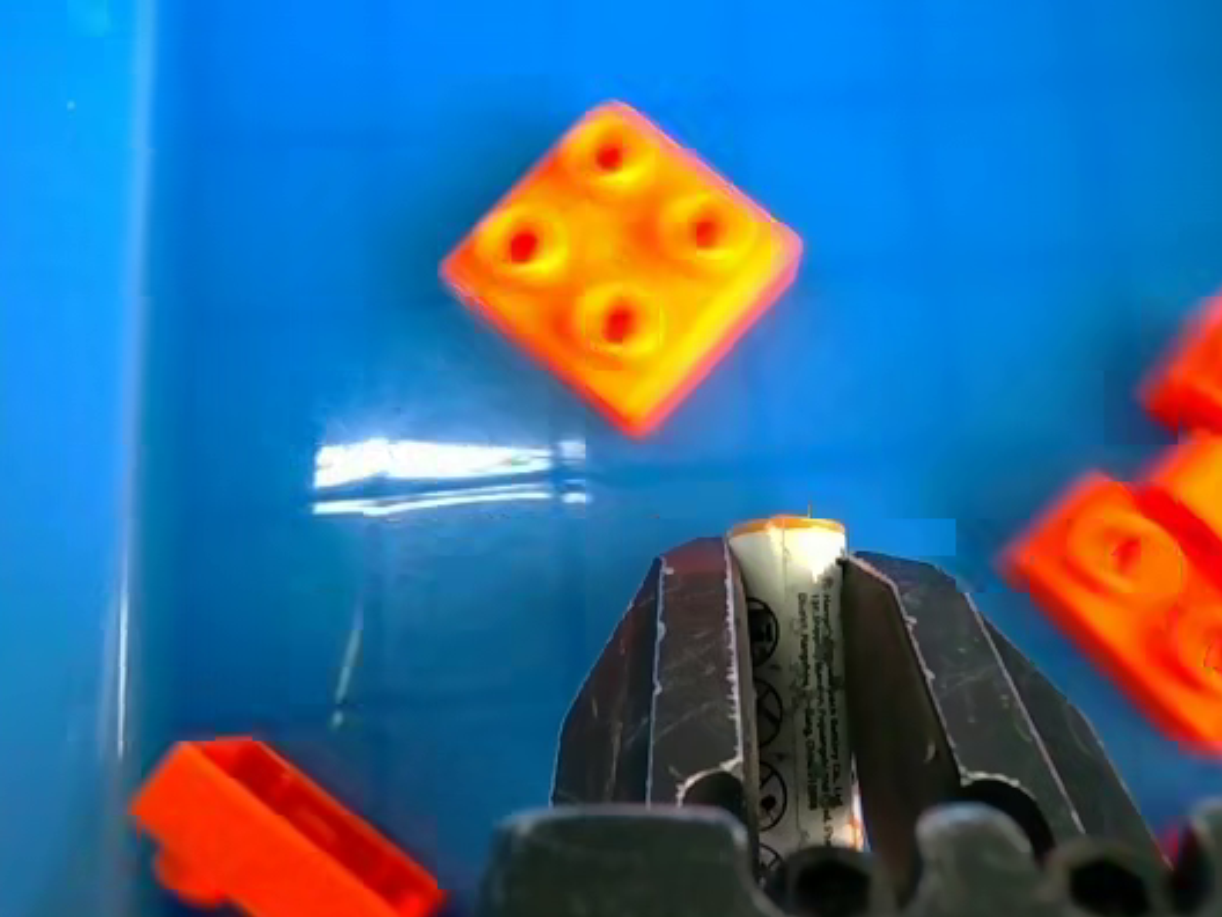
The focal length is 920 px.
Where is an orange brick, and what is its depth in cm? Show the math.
Position in the image: (623, 260)
Edge pixels: (543, 362), (704, 164)
Size in pixels = √((704 - 543)² + (362 - 164)²) = 255 px
Real size ≈ 3.2 cm
Distance = focal length × real size / size in pixels = 920 × 3.2 / 255 = 11.5 cm
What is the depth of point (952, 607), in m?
0.093
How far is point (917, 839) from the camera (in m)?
0.060
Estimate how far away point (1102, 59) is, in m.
0.134
